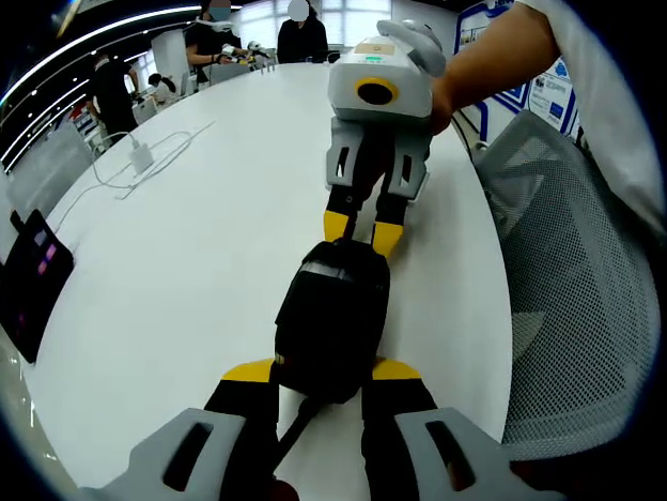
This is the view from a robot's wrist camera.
Question: Depth-wise, which is further back, the surface at column 182, row 274 or the surface at column 337, row 274?
Answer: surface at column 182, row 274

Question: Depth-wise, which is further back, the surface at column 139, row 236 or the surface at column 447, row 171?
Answer: surface at column 447, row 171

Question: Depth-wise, which is further back, the surface at column 460, row 389 or the surface at column 268, row 219?
Answer: surface at column 268, row 219

Question: Give me the depth of the surface at column 238, row 338. Measure in centimetres. Just the number.
Answer: 15.6

Question: The surface at column 182, row 274 is how far from the surface at column 460, row 389? Measure in centimetres. Just the number.
Answer: 27.0

